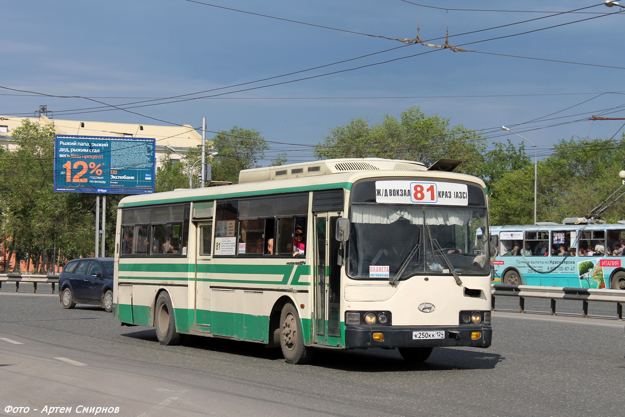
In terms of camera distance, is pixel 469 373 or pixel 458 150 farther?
pixel 458 150

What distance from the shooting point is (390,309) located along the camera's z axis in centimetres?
1070

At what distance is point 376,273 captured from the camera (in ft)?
35.3

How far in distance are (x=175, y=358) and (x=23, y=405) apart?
461 cm

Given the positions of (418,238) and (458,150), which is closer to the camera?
(418,238)

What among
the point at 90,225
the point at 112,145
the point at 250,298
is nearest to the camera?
the point at 250,298

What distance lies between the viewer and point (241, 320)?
13.0 meters

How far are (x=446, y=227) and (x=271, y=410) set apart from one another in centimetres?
429

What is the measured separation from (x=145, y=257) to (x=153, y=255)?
1.31 feet

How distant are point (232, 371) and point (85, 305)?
655 inches

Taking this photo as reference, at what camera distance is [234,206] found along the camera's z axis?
13594 millimetres

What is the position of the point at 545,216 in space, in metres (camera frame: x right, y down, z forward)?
(21.50, 0.74, 74.25)

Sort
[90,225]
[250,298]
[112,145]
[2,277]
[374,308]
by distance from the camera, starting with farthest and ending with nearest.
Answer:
1. [90,225]
2. [112,145]
3. [2,277]
4. [250,298]
5. [374,308]

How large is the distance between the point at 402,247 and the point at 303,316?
1.79m

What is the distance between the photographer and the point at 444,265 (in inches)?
437

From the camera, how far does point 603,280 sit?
102ft

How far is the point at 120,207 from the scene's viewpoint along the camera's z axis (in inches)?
690

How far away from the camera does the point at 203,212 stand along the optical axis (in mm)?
14414

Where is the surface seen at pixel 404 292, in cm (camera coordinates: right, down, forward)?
(123, 112, 1079)

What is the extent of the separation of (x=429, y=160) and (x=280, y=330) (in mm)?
62946

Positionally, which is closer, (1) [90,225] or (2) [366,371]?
(2) [366,371]

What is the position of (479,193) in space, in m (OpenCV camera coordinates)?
(2.44, -0.22, 11.77)

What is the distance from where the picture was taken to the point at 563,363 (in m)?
12.0
